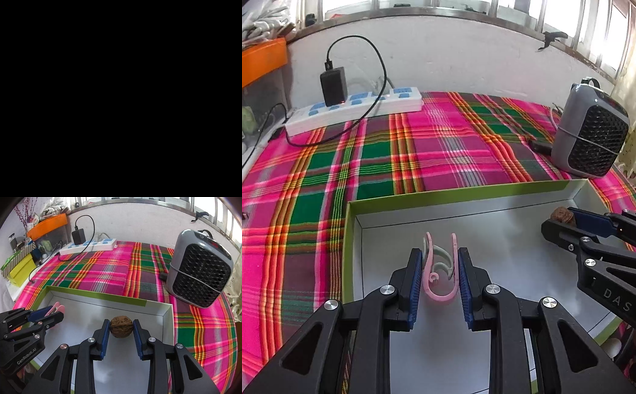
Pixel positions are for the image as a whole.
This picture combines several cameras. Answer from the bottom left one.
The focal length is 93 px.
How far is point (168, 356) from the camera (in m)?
0.061
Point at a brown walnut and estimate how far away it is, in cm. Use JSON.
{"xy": [121, 326], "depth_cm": 10.4}
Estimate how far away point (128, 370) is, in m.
0.096
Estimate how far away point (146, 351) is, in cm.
6.6
